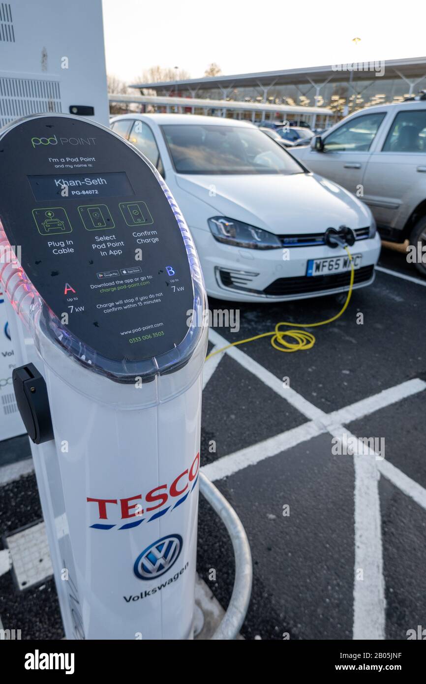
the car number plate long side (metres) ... 0.47
